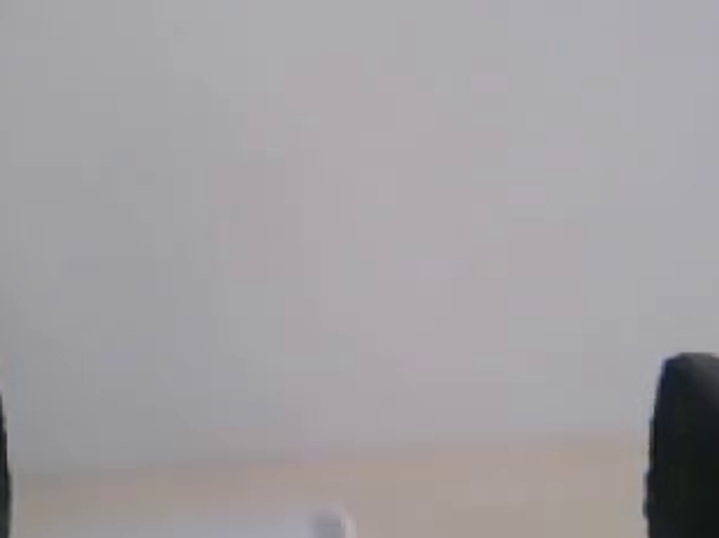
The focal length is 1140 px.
please estimate depth for the surface at [706, 54]
(Unit: inches) Format: JSON
=> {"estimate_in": 24.4}
How far is the surface at [1, 93] from me, looking through this camera, in inches? Format: JSON
=> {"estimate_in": 26.5}
how far apart the surface at [256, 96] and the surface at [61, 242]
(Unit: inches) Format: JSON
=> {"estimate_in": 6.4}
What's the distance from my viewpoint to the surface at [404, 495], in inches? Format: JSON
=> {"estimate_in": 28.5}
Along the viewing direction, how far away is the surface at [96, 49], in inches? Format: JSON
=> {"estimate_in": 25.7}
What depth does the camera see the surface at [61, 242] at, in inches? Format: JSON
=> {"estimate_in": 28.1}
What is the depth value of the surface at [339, 478], in inches? Format: JSON
=> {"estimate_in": 29.9}
